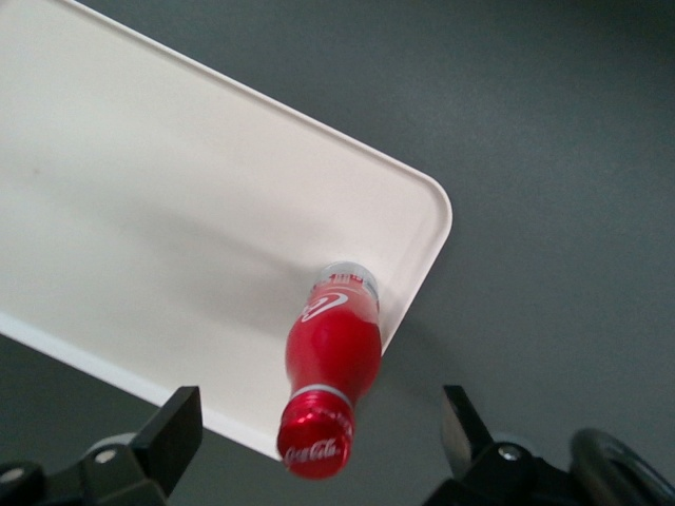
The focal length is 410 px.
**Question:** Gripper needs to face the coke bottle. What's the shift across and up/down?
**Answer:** right by 0.6 centimeters, up by 0.4 centimeters

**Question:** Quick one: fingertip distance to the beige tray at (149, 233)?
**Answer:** 22.4 centimeters

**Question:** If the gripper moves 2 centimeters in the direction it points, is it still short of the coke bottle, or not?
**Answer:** yes

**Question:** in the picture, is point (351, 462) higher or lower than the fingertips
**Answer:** lower

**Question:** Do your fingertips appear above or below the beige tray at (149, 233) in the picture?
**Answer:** below

